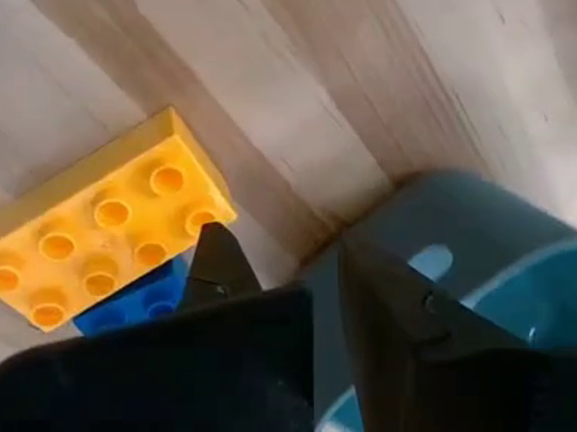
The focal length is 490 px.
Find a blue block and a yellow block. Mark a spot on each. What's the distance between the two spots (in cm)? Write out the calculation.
Blue block: pixel (135, 301), depth ≈ 14.1 cm
Yellow block: pixel (96, 236), depth ≈ 12.5 cm
Difference in the image plane ≈ 2.2 cm
Depth difference = 14.1 - 12.5 = 1.6 cm
Total distance = sqrt(difference in the image plane^2 + depth difference^2) = sqrt(2.2^2 + 1.6^2) = 2.7 cm
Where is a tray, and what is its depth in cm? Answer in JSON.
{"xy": [486, 286], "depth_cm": 12.1}
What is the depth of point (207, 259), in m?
0.086
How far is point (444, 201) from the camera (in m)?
0.154
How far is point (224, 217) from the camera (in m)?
0.134
